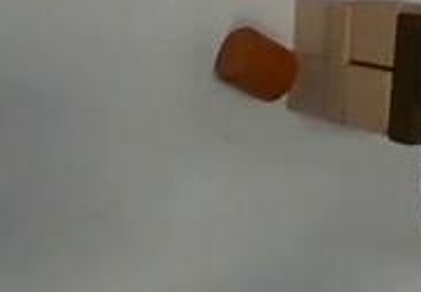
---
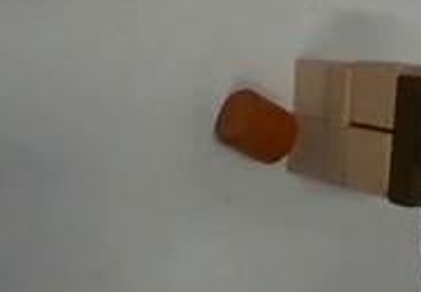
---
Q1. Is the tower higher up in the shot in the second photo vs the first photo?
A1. no

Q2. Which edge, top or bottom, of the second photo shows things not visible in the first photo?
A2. top

